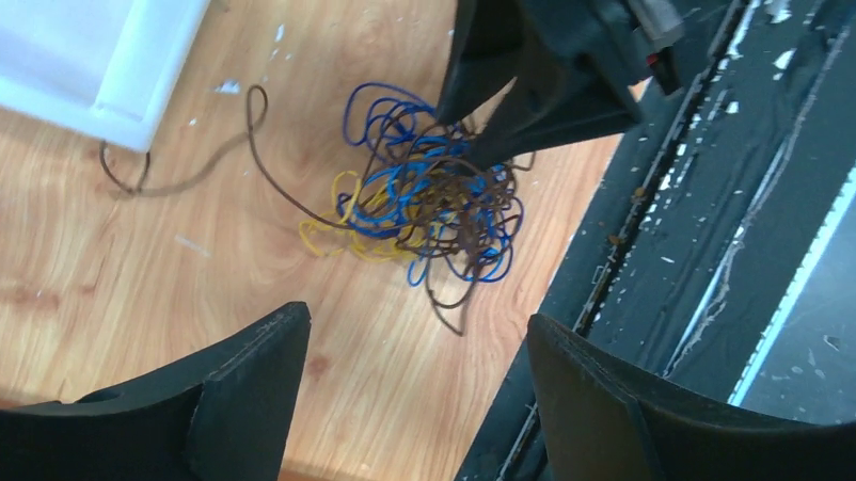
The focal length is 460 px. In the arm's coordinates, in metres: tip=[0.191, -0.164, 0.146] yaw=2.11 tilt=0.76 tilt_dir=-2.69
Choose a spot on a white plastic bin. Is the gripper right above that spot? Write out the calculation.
White plastic bin: at (73, 61)
Going straight down, the gripper lands at: (401, 264)
Error right in the image ≈ -0.179 m
Error up in the image ≈ 0.112 m
Image right, in the arm's axes = (cos(yaw), sin(yaw)) = (cos(2.11), sin(2.11)) = (-0.513, 0.858)
Image up, in the arm's axes = (-sin(yaw), cos(yaw)) = (-0.858, -0.513)
Move = error right · image right + error up · image up = -0.179 · (-0.513, 0.858) + 0.112 · (-0.858, -0.513) = (-0.004, -0.211) m
Target = tip + move = (0.191, -0.164) + (-0.004, -0.211) = (0.187, -0.375) m
Distance to move = √((-0.004)² + (-0.211)²) = 0.211 m
Lined up (within 0.02 m)? 0.211 ≥ 0.02, so no
